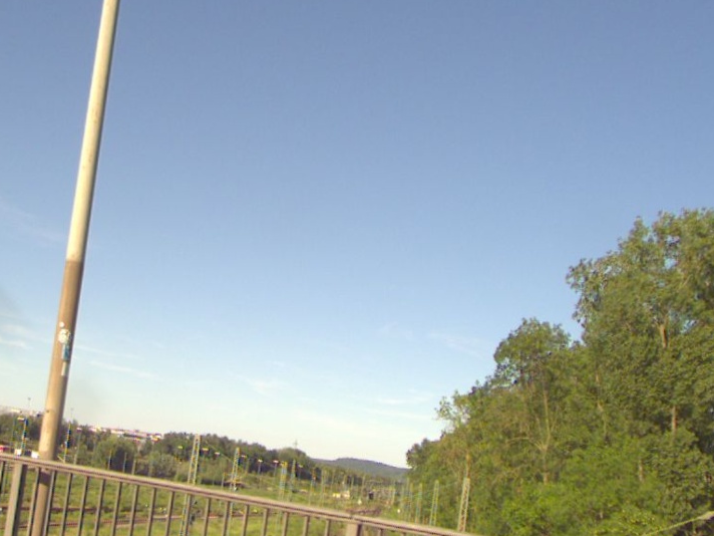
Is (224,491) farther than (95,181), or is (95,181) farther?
(95,181)

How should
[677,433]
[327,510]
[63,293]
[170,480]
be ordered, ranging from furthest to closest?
[677,433], [63,293], [170,480], [327,510]

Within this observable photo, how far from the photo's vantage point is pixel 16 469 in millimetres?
6464

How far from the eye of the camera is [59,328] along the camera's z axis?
22.9ft

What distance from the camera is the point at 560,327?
81093mm

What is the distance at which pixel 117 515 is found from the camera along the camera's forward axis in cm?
610

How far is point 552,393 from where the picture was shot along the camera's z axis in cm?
8011

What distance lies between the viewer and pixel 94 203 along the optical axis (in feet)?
23.6

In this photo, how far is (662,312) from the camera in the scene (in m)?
84.7

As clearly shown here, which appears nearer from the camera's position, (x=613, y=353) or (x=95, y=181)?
(x=95, y=181)

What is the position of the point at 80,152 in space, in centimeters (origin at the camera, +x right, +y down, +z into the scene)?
(-202, -83, 721)

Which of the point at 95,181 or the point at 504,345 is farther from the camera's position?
the point at 504,345

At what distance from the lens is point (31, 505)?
655cm

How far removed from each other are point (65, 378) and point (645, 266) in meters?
82.1

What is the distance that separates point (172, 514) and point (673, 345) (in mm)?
80949

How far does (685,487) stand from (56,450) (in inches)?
3096

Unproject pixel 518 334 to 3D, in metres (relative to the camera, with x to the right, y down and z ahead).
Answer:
(12.18, 5.07, 79.46)

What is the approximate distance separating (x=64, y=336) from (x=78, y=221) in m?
0.83

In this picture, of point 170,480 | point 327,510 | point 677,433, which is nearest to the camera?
point 327,510

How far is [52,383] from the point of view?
6.89 m

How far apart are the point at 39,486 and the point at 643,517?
40202 mm

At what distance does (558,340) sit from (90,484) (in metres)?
75.8

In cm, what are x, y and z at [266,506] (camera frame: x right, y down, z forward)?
(-54, 136, 579)
